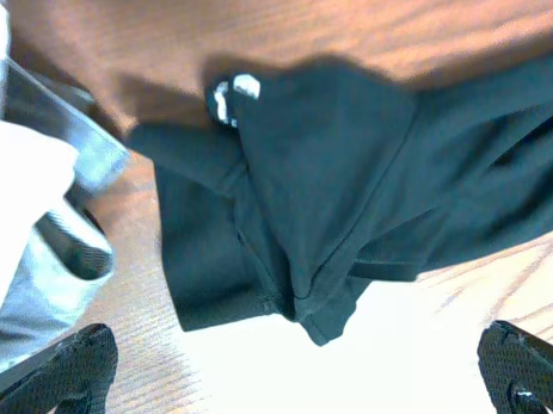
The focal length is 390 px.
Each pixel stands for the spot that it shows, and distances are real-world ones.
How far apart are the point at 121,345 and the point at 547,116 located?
39.6cm

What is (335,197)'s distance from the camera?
0.30m

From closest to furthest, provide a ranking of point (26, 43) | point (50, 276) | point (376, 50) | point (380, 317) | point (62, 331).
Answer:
point (50, 276) → point (62, 331) → point (26, 43) → point (376, 50) → point (380, 317)

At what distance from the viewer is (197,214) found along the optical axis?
29.6cm

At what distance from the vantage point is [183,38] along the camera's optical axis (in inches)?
11.08

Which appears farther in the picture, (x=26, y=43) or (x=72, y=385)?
(x=26, y=43)

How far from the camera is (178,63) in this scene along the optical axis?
0.928ft

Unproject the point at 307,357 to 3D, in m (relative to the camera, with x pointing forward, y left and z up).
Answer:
(0.322, -0.026, -0.125)

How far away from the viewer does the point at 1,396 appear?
0.207 ft

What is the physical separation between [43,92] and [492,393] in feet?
0.85

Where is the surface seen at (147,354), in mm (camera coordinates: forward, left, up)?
(302, 98, -113)

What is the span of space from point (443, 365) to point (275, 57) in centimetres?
30.3

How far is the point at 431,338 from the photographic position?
33.8 cm

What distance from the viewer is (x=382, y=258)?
1.038 feet

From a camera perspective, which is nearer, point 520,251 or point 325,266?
point 325,266

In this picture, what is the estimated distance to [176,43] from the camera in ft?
0.92

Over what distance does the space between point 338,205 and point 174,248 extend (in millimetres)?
128

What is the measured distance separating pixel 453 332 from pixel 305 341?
5.40 inches

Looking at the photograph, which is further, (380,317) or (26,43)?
(380,317)

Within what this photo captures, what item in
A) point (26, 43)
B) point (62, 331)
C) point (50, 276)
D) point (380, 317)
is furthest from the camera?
point (380, 317)

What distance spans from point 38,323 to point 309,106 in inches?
9.04

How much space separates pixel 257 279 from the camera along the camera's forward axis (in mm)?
302

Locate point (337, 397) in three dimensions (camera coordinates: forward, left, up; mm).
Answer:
(331, -53, -165)
